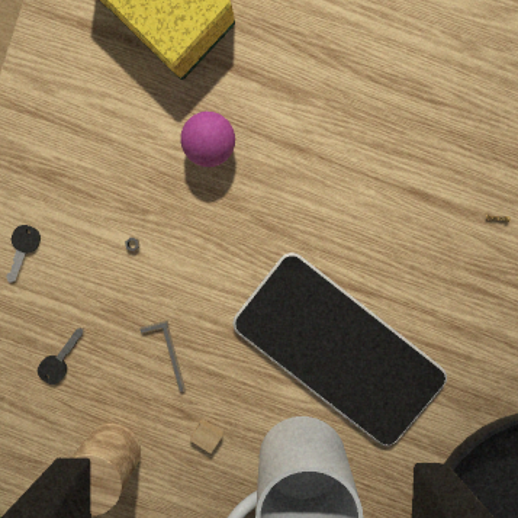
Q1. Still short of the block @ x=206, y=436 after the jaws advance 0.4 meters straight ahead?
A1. No.

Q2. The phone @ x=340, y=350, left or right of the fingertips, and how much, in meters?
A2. right: 0.065

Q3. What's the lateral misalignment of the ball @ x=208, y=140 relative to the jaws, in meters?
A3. left: 0.033

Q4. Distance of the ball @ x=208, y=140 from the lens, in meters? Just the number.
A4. 0.348

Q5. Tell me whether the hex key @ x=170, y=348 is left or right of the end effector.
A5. left

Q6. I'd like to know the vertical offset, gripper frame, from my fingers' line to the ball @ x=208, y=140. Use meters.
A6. up: 0.109

